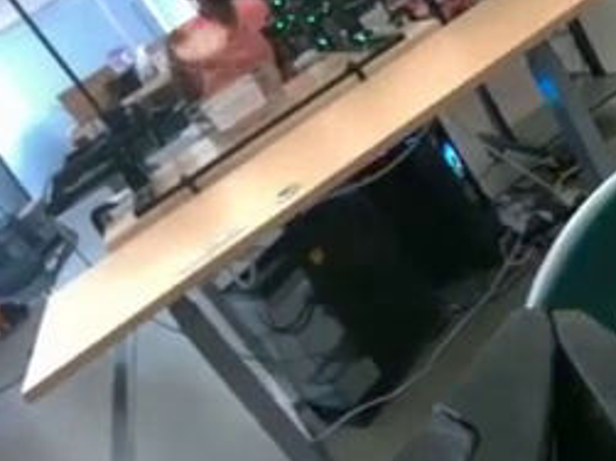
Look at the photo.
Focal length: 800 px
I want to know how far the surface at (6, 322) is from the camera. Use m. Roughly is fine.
4.70
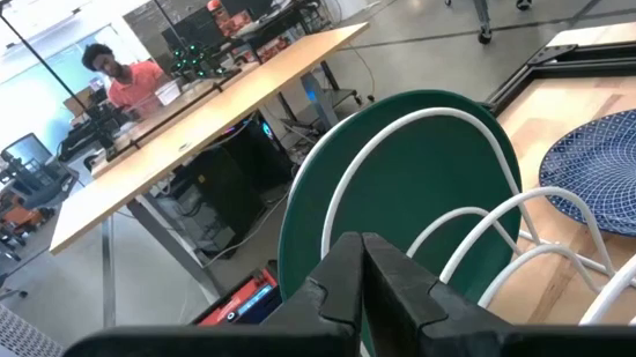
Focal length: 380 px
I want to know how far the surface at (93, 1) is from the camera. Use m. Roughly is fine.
3.05
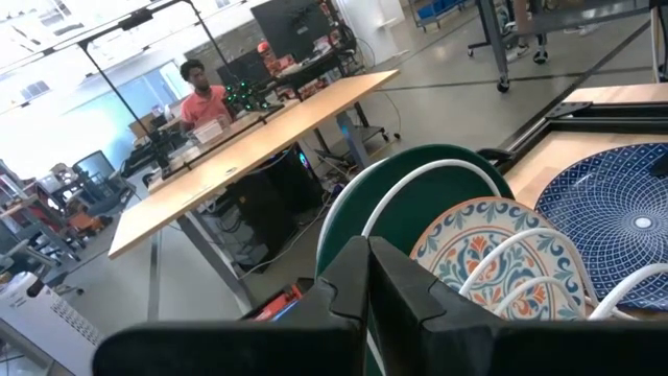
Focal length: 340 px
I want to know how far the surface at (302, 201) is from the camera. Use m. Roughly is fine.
2.70
